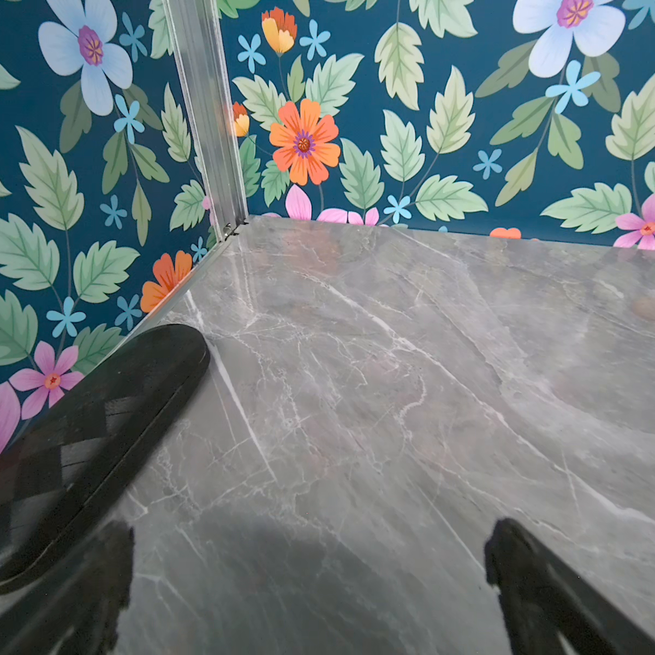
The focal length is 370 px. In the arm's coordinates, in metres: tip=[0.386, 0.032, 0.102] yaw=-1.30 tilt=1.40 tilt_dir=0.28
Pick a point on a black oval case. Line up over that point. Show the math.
Black oval case: pixel (66, 452)
Spot straight below the gripper: (328, 651)
Offset right in the image ≈ -0.126 m
Offset up in the image ≈ 0.065 m
Image right, in the arm's axes = (cos(yaw), sin(yaw)) = (cos(-1.30), sin(-1.30)) = (0.267, -0.964)
Image up, in the arm's axes = (-sin(yaw), cos(yaw)) = (0.964, 0.267)
Move = offset right × image right + offset up × image up = -0.126 × (0.267, -0.964) + 0.065 × (0.964, 0.267) = (0.029, 0.139) m
Goal = tip + move = (0.386, 0.032) + (0.029, 0.139) = (0.415, 0.171) m
Length of the move = √(0.029² + 0.139²) = 0.142 m
Lined up before moving (within 0.02 m)? 0.142 ≥ 0.02, so no
